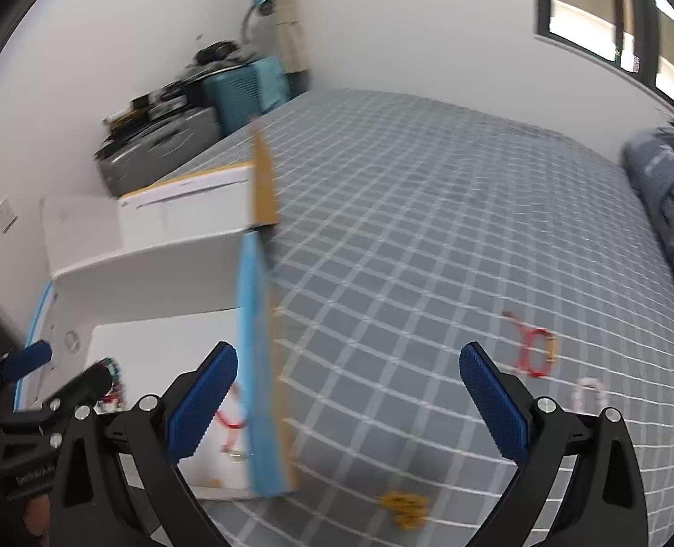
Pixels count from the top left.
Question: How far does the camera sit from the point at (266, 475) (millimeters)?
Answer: Approx. 133 millimeters.

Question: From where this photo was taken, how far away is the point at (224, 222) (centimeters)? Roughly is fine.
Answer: Approx. 47 centimeters.

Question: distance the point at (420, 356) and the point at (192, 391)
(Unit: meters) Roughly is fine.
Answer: Approx. 0.26 meters.

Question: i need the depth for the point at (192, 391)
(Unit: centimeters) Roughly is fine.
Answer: Approx. 7 centimeters.

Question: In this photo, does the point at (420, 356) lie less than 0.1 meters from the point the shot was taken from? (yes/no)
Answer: No.

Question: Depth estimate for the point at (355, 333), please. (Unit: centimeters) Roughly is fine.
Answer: Approx. 31 centimeters.

